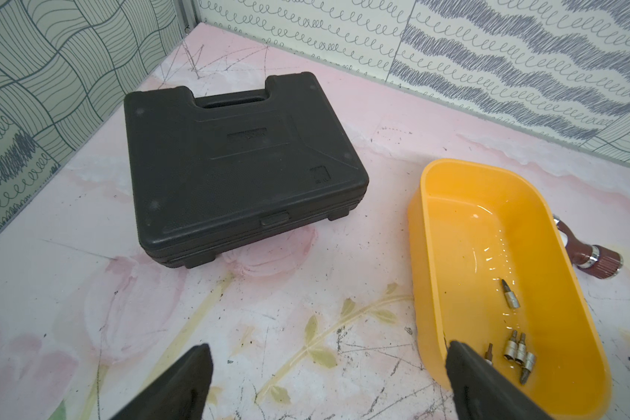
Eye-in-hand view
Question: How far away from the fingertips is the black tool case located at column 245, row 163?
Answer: ~8.3 in

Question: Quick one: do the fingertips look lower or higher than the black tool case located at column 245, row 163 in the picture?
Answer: lower

